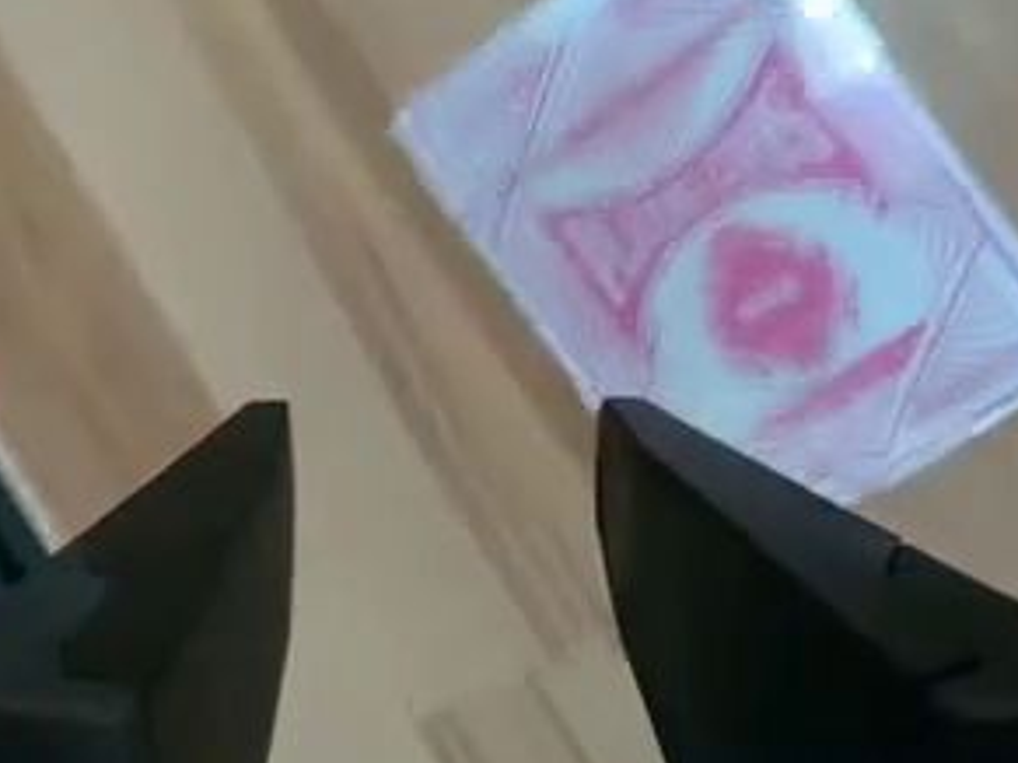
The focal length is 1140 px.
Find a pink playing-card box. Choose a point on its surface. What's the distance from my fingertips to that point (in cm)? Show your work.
Where the fingertips would meet: pixel (459, 453), depth ≈ 10.9 cm
Pink playing-card box: pixel (750, 183), depth ≈ 17.1 cm
Forward = object depth - fingertip depth = 17.1 - 10.9 = 6.2 cm
Right of the fingertips ≈ 5.0 cm
Down from the fingertips ≈ -3.0 cm
Total distance = √(forward² + right² + down²) = √(6.2² + 5.0² + (-3.0)²) = 8.5 cm
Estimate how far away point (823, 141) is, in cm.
16.7
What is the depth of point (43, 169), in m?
0.226
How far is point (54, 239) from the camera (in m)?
0.228
